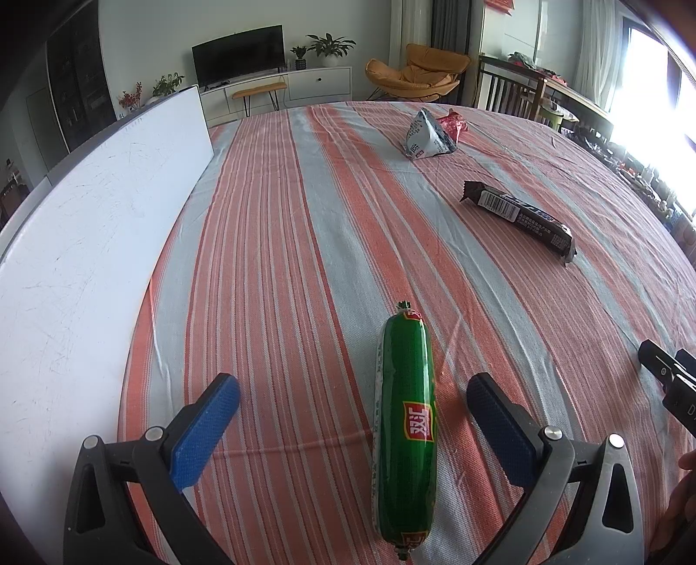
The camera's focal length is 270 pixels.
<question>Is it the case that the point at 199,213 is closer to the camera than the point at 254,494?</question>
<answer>nope</answer>
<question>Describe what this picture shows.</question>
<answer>A gripper's two jaws are on either side of a green packaged sausage, with a few other wrapped items further back and a living room behind.</answer>
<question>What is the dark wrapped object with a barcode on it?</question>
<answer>It looks like a packaged snack bar in a dark wrapper.</answer>
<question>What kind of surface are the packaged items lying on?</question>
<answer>A striped red and grey cloth</answer>
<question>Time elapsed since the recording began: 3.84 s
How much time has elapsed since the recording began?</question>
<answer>3.84 seconds</answer>
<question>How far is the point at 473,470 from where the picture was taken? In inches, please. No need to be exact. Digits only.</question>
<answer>3</answer>
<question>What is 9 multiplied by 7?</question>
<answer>9 multiplied by 7 is 63.</answer>
